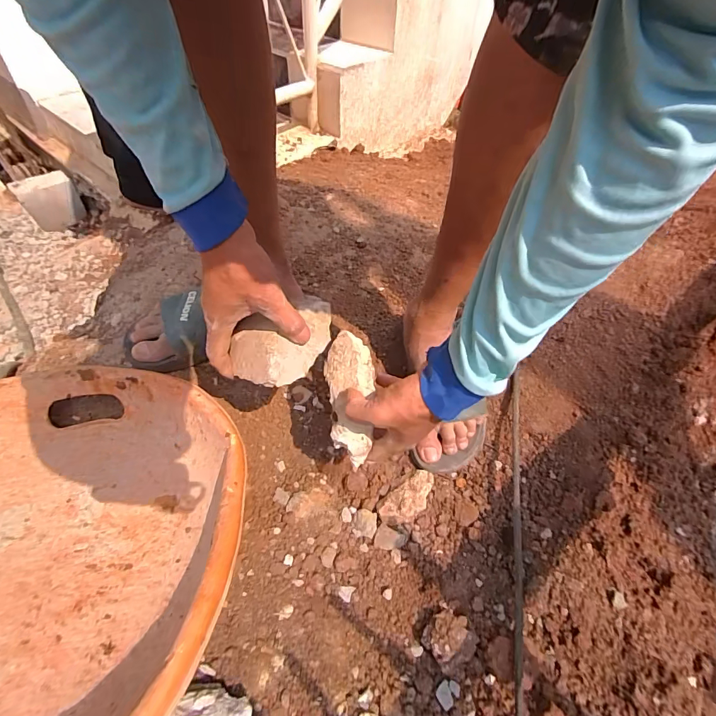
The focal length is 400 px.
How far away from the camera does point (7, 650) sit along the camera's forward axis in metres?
0.349

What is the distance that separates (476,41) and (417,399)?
1892 millimetres

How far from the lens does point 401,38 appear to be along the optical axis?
4.412ft

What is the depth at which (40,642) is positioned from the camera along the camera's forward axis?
0.358 meters

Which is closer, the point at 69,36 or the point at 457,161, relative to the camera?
the point at 69,36

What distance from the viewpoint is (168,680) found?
262 mm

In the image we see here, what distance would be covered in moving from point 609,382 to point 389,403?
0.398m

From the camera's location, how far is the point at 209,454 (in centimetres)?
45.2

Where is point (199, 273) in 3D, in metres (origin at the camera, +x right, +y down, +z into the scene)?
(-0.279, -0.148, 0.705)

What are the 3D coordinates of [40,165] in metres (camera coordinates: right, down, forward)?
(-1.392, -0.843, 1.753)

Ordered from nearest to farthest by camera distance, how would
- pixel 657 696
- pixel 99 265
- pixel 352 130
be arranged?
pixel 657 696
pixel 99 265
pixel 352 130

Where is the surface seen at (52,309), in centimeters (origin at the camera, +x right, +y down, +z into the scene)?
(-79.4, -12.5, 104.1)

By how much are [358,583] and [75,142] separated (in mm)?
1866

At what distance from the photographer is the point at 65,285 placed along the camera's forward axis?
3.630 feet

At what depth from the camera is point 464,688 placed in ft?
1.263

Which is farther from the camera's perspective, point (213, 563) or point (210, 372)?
point (210, 372)

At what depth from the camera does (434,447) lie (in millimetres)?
522

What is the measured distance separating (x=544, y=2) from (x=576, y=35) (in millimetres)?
29

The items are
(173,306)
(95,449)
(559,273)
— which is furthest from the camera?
(173,306)

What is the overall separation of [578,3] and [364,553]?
50.2cm

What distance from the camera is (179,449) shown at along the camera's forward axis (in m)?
0.476

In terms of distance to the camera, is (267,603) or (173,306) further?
(173,306)

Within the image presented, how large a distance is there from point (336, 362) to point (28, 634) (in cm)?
37.1
